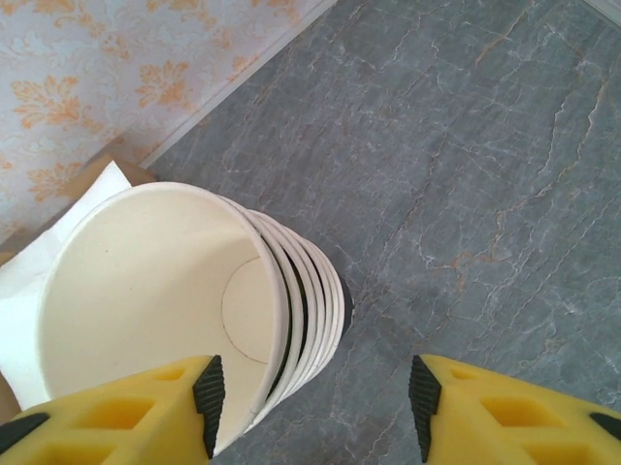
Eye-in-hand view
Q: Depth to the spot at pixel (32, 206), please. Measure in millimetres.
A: 377 mm
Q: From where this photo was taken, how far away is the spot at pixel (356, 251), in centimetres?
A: 31.5 cm
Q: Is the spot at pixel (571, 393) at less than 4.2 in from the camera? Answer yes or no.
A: no
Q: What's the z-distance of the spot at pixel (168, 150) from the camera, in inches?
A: 15.3 in
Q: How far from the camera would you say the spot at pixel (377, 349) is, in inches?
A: 11.7 in
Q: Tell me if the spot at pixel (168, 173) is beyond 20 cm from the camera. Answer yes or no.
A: yes
